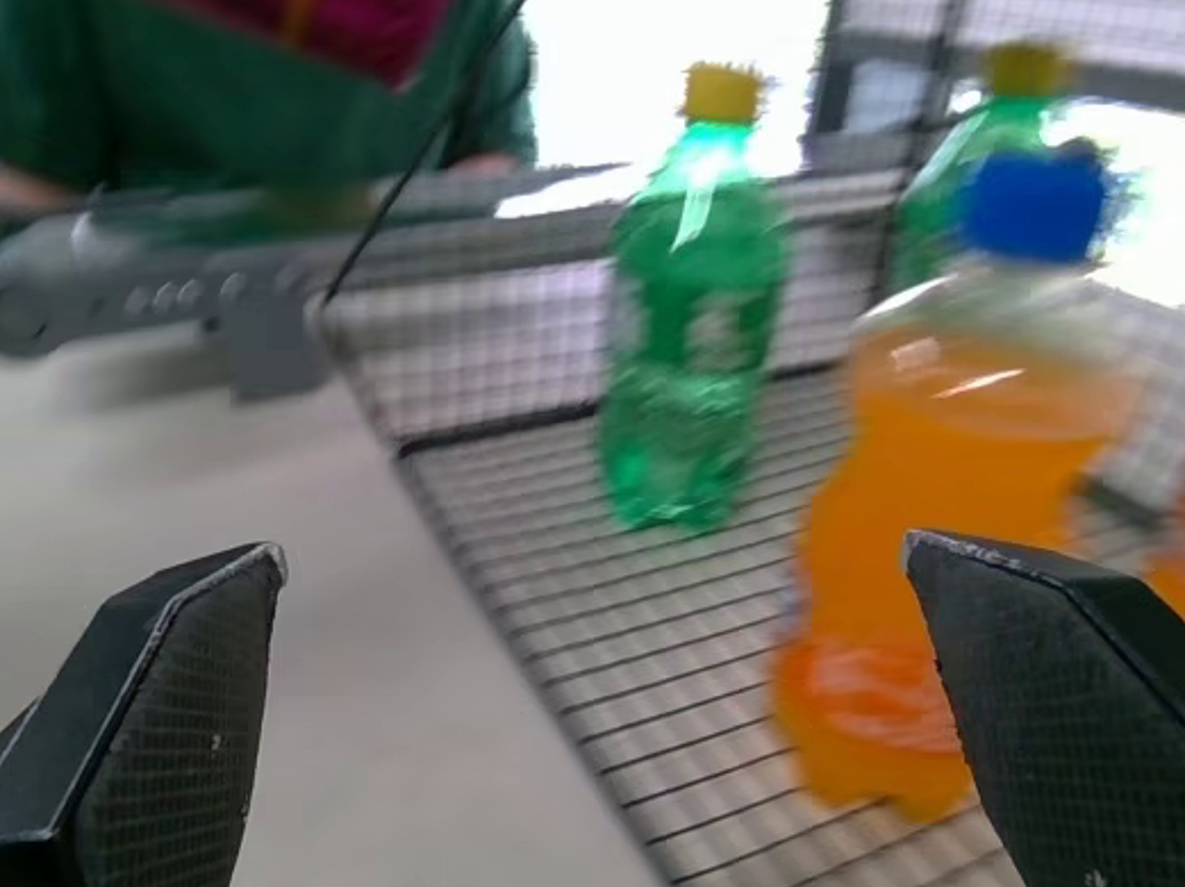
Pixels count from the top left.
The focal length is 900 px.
(1) Any idea how wide the green bottle near (699, 242) is?
Solution: About 2.2 inches across.
(2) the green shirt near (114, 89) vs the green bottle near (699, 242), which is further away
Solution: The green shirt is the more distant one.
(3) What is the longest dimension of the green bottle near (699, 242)?
Solution: My estimate is 6.2 inches.
